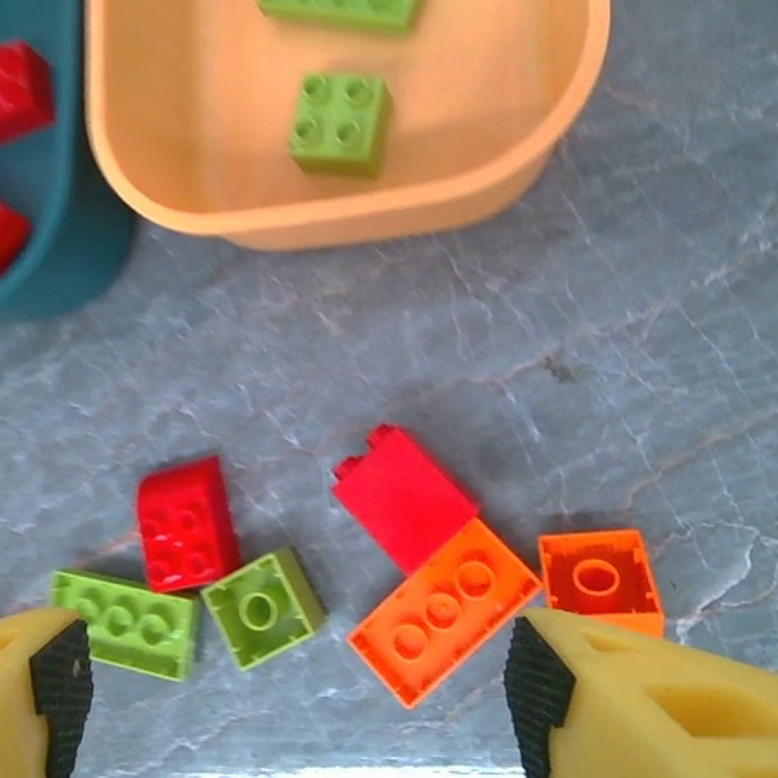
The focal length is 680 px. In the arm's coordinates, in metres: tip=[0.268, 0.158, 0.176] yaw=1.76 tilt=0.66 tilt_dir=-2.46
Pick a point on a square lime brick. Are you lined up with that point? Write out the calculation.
Square lime brick: pixel (265, 610)
Going straight down, the gripper lands at: (437, 538)
Offset right in the picture ~ -0.065 m
Offset up in the picture ~ -0.030 m
Picture right, in the arm's axes = (cos(yaw), sin(yaw)) = (cos(1.76), sin(1.76)) = (-0.188, 0.982)
Picture up, in the arm's axes = (-sin(yaw), cos(yaw)) = (-0.982, -0.188)
Move = offset right * picture right + offset up * picture up = -0.065 * (-0.188, 0.982) + (-0.030) * (-0.982, -0.188) = (0.042, -0.058) m
Goal = tip + move = (0.268, 0.158) + (0.042, -0.058) = (0.310, 0.100) m
Length of the move = sqrt(0.042**2 + (-0.058)**2) = 0.072 m
Lined up (within 0.02 m)? 0.072 >= 0.02, so no
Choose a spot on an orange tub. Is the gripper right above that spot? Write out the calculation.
Orange tub: pixel (193, 73)
Going straight down, the gripper lands at: (437, 538)
Offset right in the picture ~ -0.098 m
Offset up in the picture ~ 0.187 m
Picture right, in the arm's axes = (cos(yaw), sin(yaw)) = (cos(1.76), sin(1.76)) = (-0.188, 0.982)
Picture up, in the arm's axes = (-sin(yaw), cos(yaw)) = (-0.982, -0.188)
Move = offset right * picture right + offset up * picture up = -0.098 * (-0.188, 0.982) + 0.187 * (-0.982, -0.188) = (-0.165, -0.131) m
Goal = tip + move = (0.268, 0.158) + (-0.165, -0.131) = (0.103, 0.027) m
Length of the move = sqrt((-0.165)**2 + (-0.131)**2) = 0.211 m
Lined up (within 0.02 m)? 0.211 >= 0.02, so no
